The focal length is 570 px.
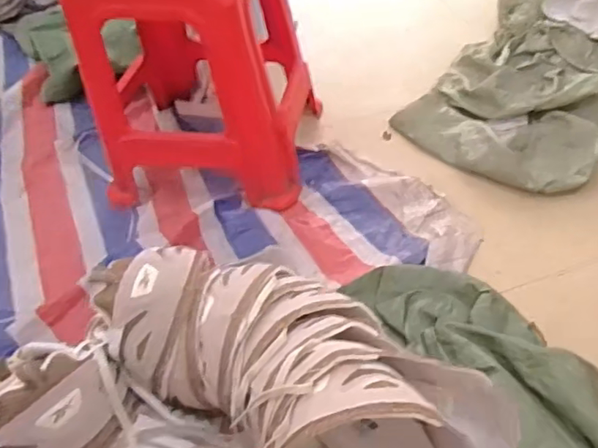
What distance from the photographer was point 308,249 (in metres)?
1.188

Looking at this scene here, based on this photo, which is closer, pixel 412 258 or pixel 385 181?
pixel 412 258

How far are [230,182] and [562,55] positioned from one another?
39.42 inches

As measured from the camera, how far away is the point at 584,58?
152.8 centimetres

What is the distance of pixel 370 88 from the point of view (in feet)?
5.260

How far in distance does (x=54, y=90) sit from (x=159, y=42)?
386mm

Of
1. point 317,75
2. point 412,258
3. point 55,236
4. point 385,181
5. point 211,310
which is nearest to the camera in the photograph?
point 211,310

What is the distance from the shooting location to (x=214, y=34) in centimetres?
102.6

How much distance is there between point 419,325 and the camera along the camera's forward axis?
998 mm

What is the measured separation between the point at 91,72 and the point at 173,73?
37.6 cm

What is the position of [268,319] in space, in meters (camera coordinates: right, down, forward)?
(-0.027, 0.096, 0.602)

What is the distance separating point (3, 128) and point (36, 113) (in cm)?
8.7

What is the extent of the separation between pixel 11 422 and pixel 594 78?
51.31 inches

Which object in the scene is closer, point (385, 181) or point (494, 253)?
point (494, 253)

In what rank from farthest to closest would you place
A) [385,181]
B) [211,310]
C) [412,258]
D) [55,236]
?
[55,236]
[385,181]
[412,258]
[211,310]

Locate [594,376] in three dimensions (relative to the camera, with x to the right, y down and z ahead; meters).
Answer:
(0.472, 0.245, 0.856)

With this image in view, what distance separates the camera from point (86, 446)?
0.602 m

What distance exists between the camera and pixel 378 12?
6.359 feet

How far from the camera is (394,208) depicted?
122.2 centimetres

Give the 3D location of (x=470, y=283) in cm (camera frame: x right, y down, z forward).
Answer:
(31.5, 11.0, 100.9)

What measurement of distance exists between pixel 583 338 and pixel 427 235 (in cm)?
35.0

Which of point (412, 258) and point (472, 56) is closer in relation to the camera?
point (412, 258)

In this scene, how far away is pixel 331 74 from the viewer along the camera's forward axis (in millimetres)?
1651
